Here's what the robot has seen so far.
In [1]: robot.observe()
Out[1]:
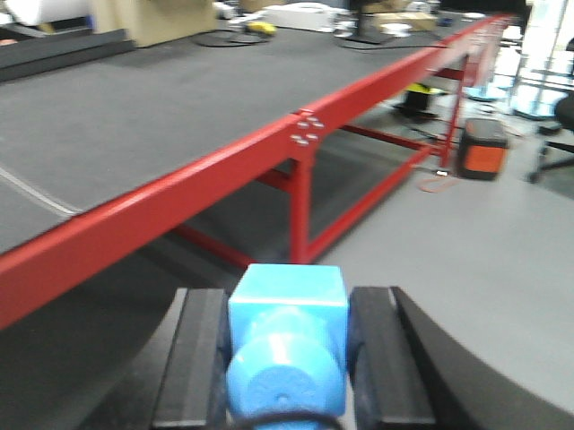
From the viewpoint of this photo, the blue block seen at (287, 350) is 9.8 centimeters away.
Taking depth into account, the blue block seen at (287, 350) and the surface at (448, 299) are 167.7 centimeters apart.
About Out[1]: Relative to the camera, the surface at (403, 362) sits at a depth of 9.0 centimeters.
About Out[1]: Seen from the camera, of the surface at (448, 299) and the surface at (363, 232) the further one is the surface at (363, 232).
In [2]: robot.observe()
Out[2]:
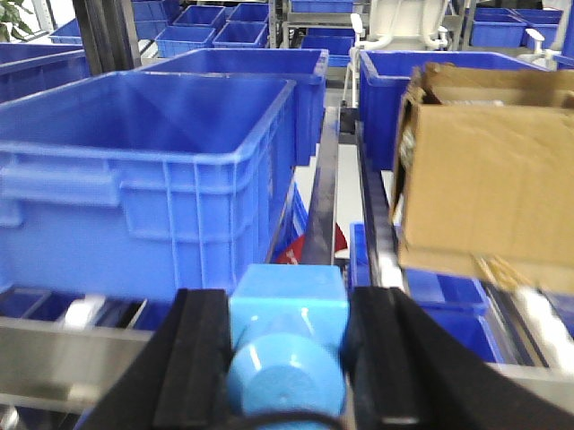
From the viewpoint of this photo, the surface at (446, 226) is 49.2 centimeters away.
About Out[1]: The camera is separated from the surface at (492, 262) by 180.1 centimeters.
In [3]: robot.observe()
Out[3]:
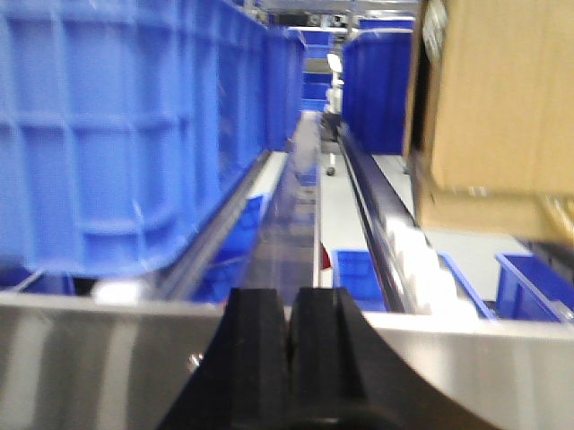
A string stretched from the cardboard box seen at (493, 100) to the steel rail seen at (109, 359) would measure 27.1 centimeters.
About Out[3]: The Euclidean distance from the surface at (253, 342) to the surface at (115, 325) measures 13.1 centimeters.
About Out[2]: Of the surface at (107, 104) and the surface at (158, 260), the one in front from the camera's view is the surface at (158, 260).
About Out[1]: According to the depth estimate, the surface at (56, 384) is 137.5 centimeters from the camera.
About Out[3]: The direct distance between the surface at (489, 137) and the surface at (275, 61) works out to 37.4 centimeters.
